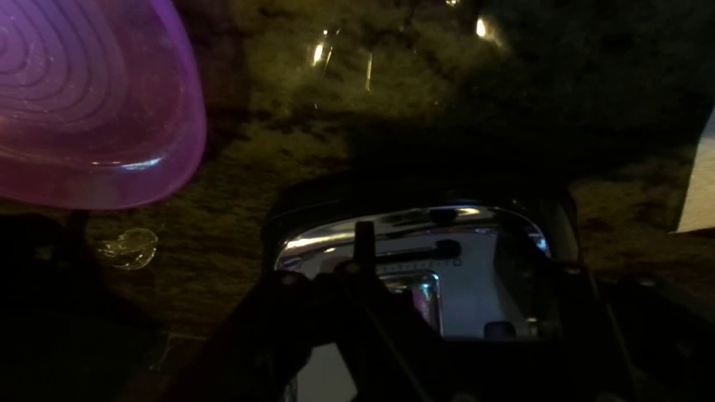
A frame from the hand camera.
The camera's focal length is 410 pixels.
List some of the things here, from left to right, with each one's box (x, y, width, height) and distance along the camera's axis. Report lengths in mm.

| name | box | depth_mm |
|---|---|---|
| purple plastic bowl | [0, 0, 206, 209] | 175 |
| clear plastic piece | [97, 228, 62, 42] | 306 |

